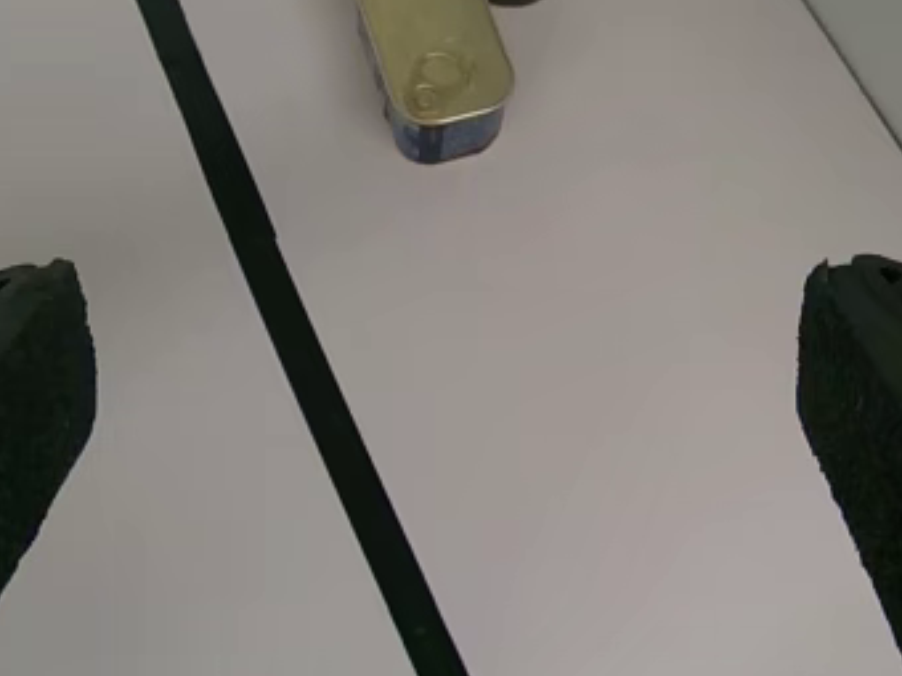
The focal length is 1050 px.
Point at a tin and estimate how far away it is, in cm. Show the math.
Location: (433, 43)
Edges: (373, 61), (495, 25)
Size in the image = √((495 − 373)² + (61 − 25)²) = 127 px
Actual size ≈ 5.7 cm
Distance from the camera = focal length × actual size / size in the image = 1050 × 5.7 / 127 = 47.1 cm
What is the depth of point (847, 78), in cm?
53.9
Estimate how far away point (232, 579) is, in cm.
40.7
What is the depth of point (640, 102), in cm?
51.9
